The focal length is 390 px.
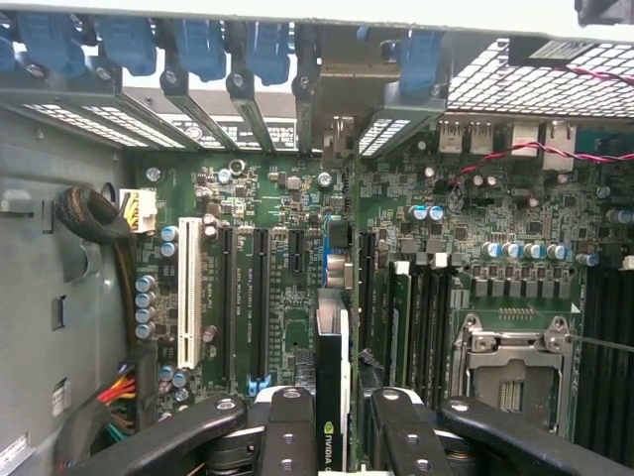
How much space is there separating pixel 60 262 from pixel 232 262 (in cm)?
8.6

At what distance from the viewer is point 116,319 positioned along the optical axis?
0.726 feet

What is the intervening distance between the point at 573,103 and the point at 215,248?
19.7 cm

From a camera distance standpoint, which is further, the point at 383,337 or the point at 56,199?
the point at 383,337

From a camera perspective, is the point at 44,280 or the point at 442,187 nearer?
the point at 44,280

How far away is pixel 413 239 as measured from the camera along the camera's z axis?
0.23 m

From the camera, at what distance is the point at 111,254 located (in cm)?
21.5

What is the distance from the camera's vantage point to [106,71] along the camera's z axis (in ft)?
0.38

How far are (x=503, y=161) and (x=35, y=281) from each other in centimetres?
24.3

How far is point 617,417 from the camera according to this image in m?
0.24

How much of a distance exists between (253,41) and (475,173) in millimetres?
168

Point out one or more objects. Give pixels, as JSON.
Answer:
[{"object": "thin dark circuit card", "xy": [331, 382]}]

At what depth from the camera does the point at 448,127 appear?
0.701 feet

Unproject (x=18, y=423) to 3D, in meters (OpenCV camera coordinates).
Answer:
(-0.115, 0.070, 0.149)

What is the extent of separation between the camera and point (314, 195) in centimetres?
23.1

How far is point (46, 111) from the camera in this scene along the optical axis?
140 mm

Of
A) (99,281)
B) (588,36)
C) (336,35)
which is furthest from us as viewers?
(99,281)

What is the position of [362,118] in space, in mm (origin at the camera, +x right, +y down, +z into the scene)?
(16, -44, 139)
